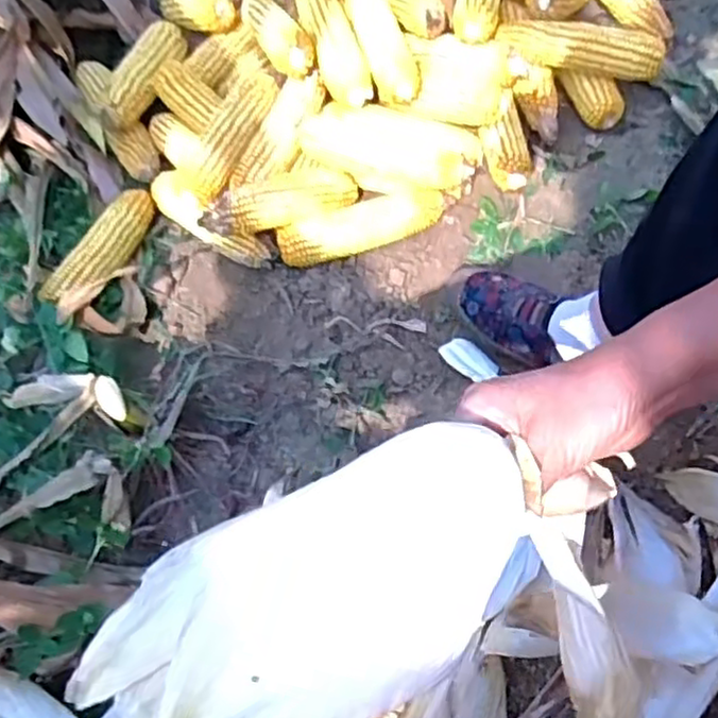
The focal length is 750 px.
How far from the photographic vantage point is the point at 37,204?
1.012 metres

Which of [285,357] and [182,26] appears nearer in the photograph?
[285,357]

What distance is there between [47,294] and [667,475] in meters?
0.727

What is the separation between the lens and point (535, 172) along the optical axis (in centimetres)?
94.6

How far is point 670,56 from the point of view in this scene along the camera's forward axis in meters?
1.011

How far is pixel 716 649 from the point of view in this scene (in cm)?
58.3

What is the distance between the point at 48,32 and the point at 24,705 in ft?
2.674

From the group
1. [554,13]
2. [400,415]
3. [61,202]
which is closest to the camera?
[400,415]

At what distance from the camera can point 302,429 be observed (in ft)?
2.762

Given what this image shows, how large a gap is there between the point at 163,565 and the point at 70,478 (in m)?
0.479

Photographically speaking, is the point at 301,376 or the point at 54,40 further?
the point at 54,40

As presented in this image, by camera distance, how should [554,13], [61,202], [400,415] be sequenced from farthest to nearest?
[61,202] → [554,13] → [400,415]

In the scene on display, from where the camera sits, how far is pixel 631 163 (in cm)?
92.0

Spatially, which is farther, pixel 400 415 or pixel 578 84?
pixel 578 84

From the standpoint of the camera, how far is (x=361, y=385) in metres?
0.849

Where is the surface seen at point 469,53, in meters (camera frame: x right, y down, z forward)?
(0.134, -0.351, 0.924)

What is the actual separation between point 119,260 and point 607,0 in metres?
0.697

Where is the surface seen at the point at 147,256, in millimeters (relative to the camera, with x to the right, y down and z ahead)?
(-253, -119, 991)

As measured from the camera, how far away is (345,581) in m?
0.298

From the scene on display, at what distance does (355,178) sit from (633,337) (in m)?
0.644

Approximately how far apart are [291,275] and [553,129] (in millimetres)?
367

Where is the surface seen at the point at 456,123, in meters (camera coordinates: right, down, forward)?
(0.120, -0.276, 0.938)

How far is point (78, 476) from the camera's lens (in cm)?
76.3
